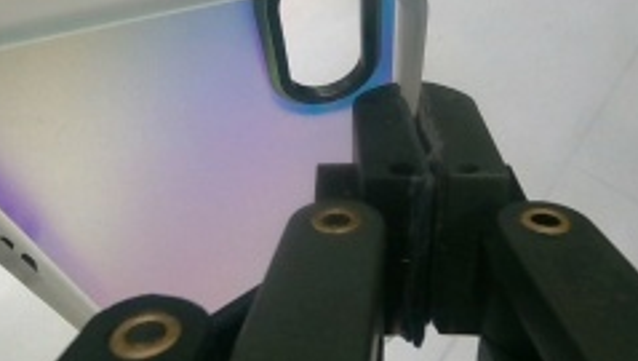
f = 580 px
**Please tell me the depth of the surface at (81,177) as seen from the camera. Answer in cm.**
13.0cm

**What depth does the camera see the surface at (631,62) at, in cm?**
43.6cm

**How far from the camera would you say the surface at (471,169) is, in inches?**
3.4in

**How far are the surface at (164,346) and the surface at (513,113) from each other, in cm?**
37.5cm

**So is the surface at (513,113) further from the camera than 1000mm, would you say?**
no

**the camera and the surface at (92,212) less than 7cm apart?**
no

